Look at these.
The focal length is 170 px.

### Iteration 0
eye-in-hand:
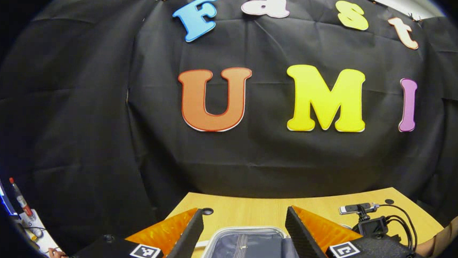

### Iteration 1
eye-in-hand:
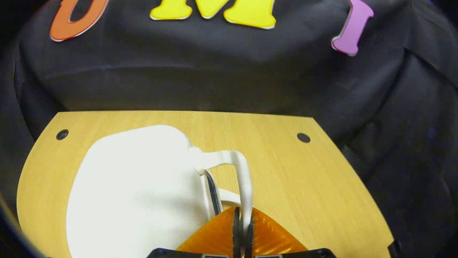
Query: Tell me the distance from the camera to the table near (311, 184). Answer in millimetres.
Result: Estimated at 401 mm.
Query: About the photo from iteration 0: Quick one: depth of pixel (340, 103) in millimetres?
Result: About 559 mm from the camera.
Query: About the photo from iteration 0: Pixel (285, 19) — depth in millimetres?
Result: The depth is 573 mm.
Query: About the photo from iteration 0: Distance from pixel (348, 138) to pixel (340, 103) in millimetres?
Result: That's roughly 172 mm.
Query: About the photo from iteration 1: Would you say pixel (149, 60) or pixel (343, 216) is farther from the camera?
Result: I'd go with pixel (149, 60).
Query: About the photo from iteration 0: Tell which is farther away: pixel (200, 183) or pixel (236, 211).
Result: The more distant is pixel (200, 183).
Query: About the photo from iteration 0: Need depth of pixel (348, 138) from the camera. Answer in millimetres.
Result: Looks like 565 mm.
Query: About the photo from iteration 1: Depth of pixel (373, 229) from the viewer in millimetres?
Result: Estimated at 266 mm.
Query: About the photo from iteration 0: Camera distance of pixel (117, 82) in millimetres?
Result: It's about 635 mm away.
